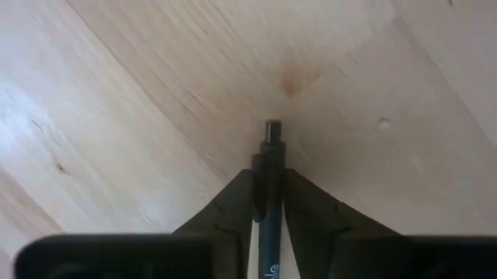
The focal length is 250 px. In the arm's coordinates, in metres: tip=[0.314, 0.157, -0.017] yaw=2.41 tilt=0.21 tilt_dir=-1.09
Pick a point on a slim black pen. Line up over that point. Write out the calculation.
Slim black pen: at (269, 174)
Spot straight below the gripper: (272, 180)
Offset right in the picture ≈ 0.000 m
Offset up in the picture ≈ 0.006 m
Picture right, in the arm's axes = (cos(yaw), sin(yaw)) = (cos(2.41), sin(2.41)) = (-0.744, 0.668)
Picture up, in the arm's axes = (-sin(yaw), cos(yaw)) = (-0.668, -0.744)
Move = offset right · picture right + offset up · picture up = 0.000 · (-0.744, 0.668) + 0.006 · (-0.668, -0.744) = (-0.004, -0.004) m
Goal = tip + move = (0.314, 0.157) + (-0.004, -0.004) = (0.310, 0.153) m
Length of the move = √((-0.004)² + (-0.004)²) = 0.006 m
Lined up already (within 0.02 m)? 0.006 < 0.02, so yes
